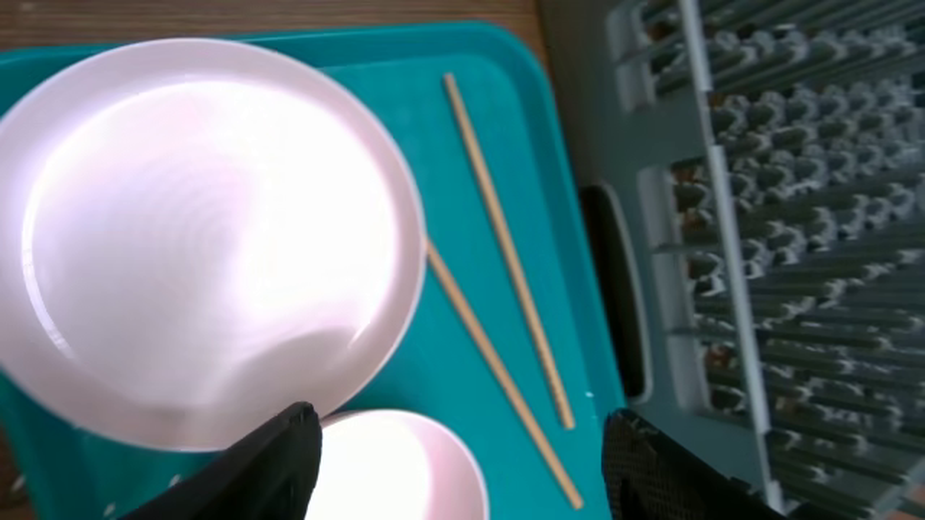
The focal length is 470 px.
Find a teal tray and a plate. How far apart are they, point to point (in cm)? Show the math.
Teal tray: at (94, 475), depth ≈ 20.5 cm
Plate: at (213, 214), depth ≈ 22.7 cm
Difference across the image ≈ 12.5 cm
Depth difference = 22.7 − 20.5 = 2.2 cm
Straight-line distance = √(difference across the image² + depth difference²) = √(12.5² + 2.2²) = 12.7 cm
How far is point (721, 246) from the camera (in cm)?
25.2
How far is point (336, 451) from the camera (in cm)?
24.3
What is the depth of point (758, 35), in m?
0.404
